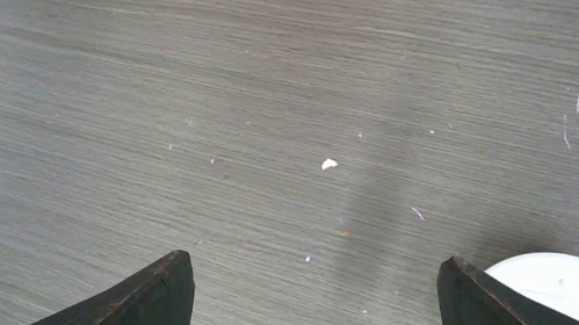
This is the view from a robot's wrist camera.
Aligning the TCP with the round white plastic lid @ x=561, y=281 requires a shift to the right.
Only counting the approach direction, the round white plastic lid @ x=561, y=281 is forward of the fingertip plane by 4.6 cm.
